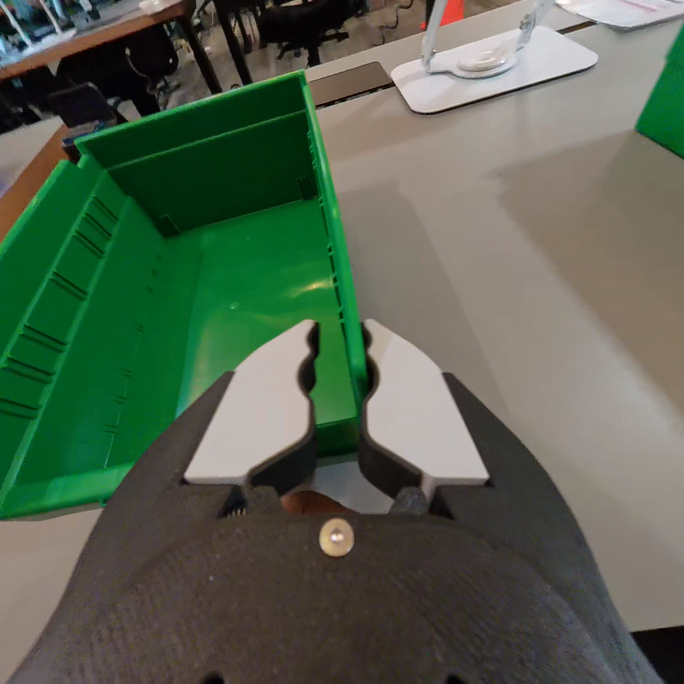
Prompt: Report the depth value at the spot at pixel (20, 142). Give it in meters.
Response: 0.486 m.

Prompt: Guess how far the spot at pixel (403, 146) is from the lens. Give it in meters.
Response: 0.337 m.

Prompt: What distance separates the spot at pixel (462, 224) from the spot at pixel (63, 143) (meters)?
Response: 0.561 m.

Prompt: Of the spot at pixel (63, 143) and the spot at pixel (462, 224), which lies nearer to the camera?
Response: The spot at pixel (462, 224).

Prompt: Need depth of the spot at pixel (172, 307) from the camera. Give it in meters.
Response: 0.266 m.

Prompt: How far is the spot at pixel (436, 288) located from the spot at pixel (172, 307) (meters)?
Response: 0.236 m.

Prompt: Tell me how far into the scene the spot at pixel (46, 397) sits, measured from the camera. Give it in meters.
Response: 0.173 m.

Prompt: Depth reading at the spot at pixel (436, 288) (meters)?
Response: 0.228 m.

